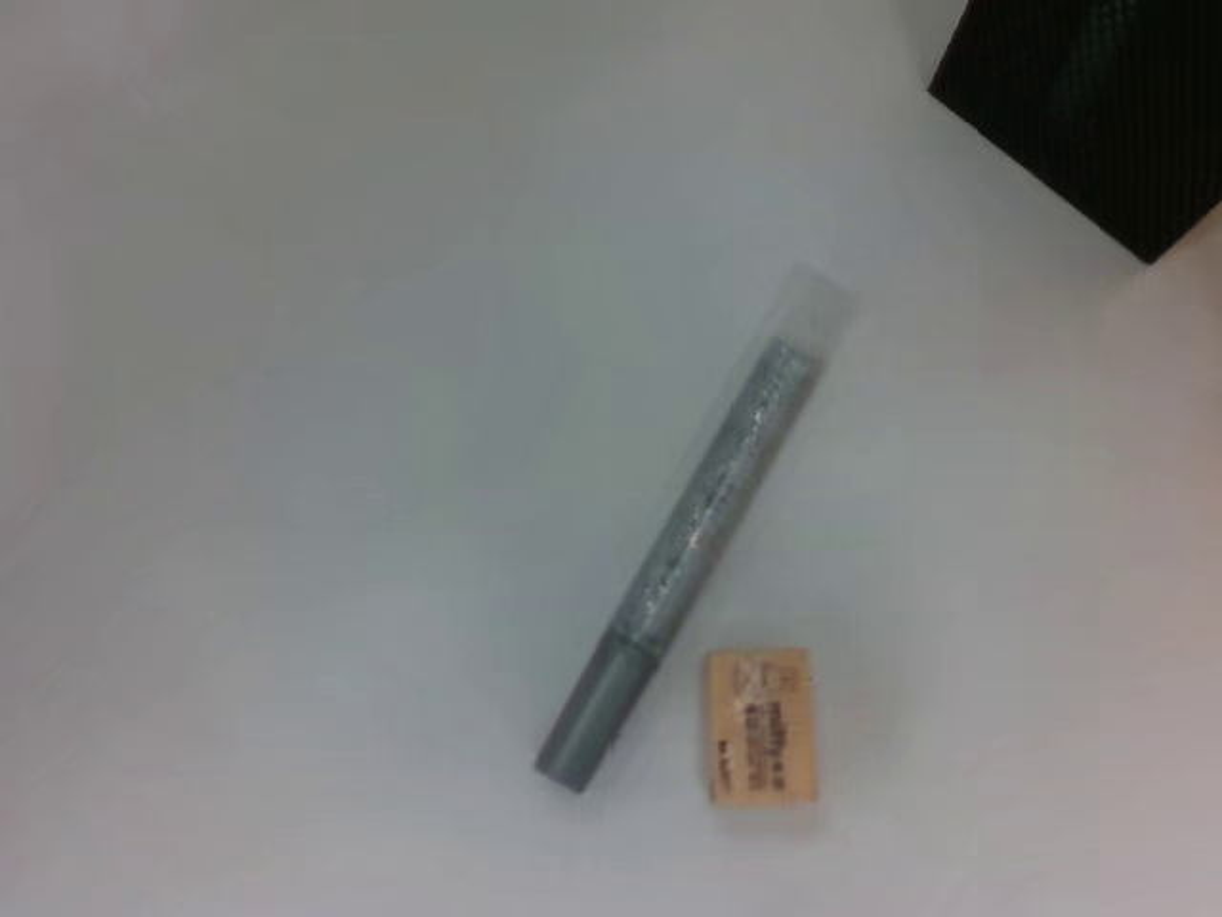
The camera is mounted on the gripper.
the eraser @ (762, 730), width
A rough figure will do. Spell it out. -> Two centimetres.
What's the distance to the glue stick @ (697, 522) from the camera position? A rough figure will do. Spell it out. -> Twenty-six centimetres.
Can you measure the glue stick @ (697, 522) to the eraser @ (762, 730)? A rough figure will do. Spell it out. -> Five centimetres.
